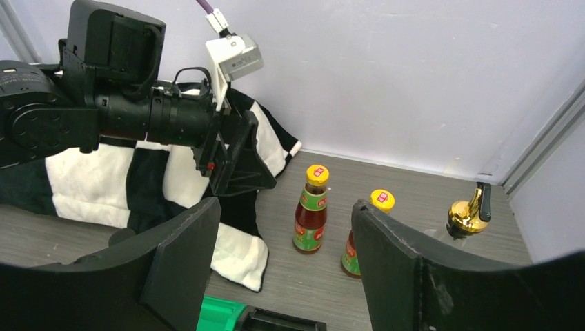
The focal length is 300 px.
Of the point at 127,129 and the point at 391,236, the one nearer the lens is the point at 391,236.
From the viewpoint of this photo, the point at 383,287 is 10 cm away.
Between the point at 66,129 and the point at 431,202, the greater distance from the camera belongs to the point at 431,202.
